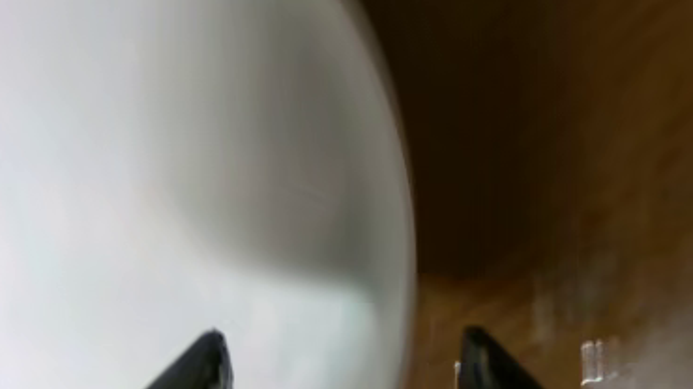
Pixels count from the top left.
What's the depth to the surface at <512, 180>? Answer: 12.1 cm
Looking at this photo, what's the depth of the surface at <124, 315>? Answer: 14.5 cm
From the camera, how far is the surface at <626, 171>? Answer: 11.5 cm
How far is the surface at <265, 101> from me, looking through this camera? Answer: 12.7 cm
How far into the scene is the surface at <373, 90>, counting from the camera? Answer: 12.2 cm
